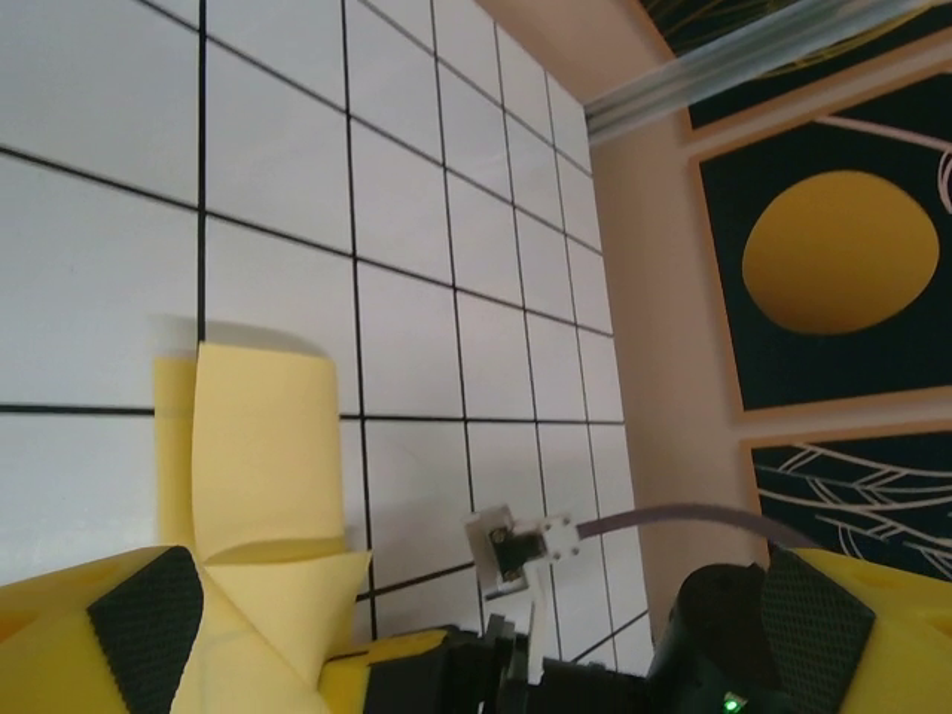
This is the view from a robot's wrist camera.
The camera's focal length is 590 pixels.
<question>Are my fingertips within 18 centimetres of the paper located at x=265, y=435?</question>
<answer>Nope</answer>
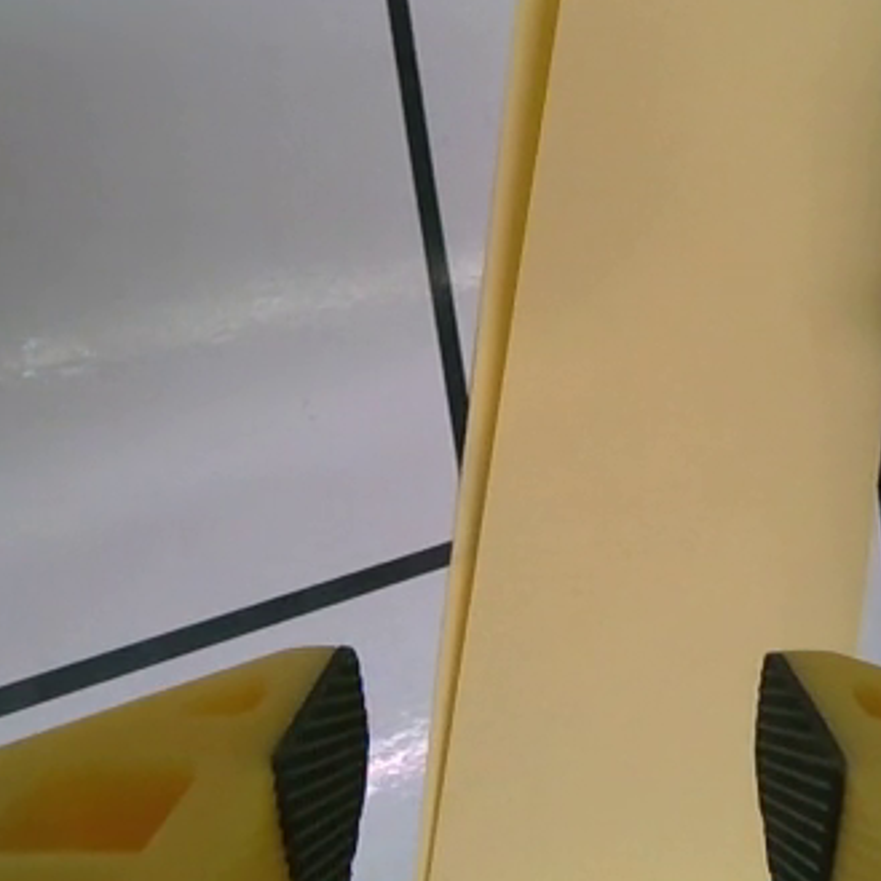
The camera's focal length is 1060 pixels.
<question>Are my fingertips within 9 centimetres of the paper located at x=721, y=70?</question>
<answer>Nope</answer>
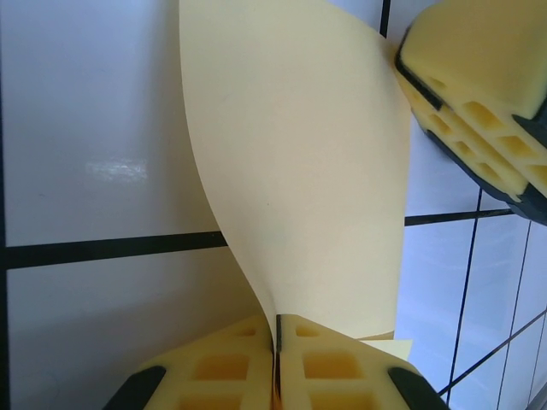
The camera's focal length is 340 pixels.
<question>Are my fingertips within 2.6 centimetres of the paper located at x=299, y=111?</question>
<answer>Nope</answer>
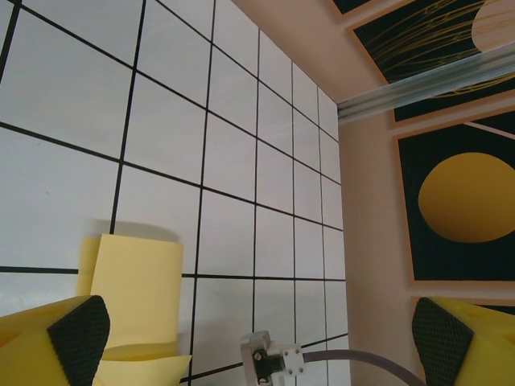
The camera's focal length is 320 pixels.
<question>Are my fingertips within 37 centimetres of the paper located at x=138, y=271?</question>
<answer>Yep</answer>
